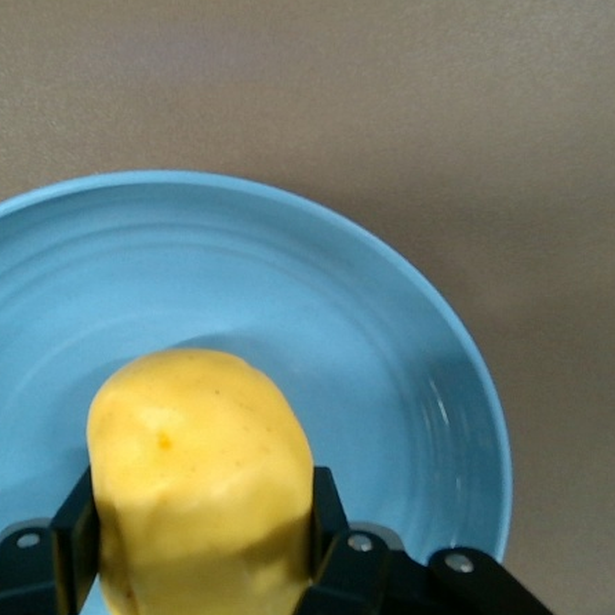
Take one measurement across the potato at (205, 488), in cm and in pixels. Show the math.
Real span ~ 5.5 cm
Opposite edges: (94, 488), (310, 488)
Span in pixels = 310 - 94 = 216 px
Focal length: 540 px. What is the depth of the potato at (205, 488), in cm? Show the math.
Distance from the camera = focal length * real span / span in pixels = 540 * 5.5 / 216 = 13.8 cm
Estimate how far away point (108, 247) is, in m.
0.152
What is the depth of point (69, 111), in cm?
14.9
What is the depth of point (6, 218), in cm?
13.1
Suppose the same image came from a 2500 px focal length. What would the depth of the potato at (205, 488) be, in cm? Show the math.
Distance from the camera = focal length * real span / span in pixels = 2500 * 5.5 / 216 = 63.7 cm
